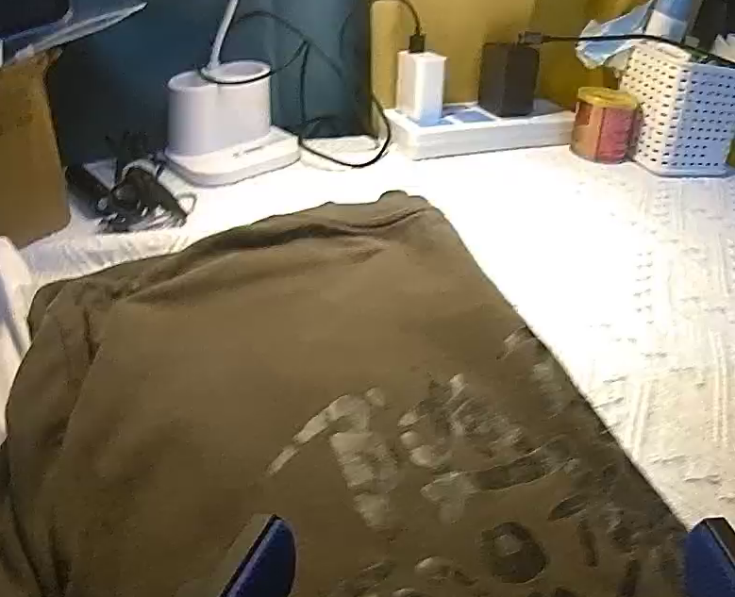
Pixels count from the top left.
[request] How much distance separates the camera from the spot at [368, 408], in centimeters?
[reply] ~23.0 cm
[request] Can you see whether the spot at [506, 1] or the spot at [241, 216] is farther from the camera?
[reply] the spot at [506, 1]
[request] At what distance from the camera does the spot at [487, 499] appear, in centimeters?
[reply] ~19.4 cm
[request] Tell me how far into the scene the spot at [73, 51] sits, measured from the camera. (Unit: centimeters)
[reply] ~40.1 cm
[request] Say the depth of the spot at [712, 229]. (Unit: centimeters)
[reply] ~39.0 cm
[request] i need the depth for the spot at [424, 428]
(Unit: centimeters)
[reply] ~22.3 cm
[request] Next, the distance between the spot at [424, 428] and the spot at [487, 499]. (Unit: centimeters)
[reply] ~4.0 cm
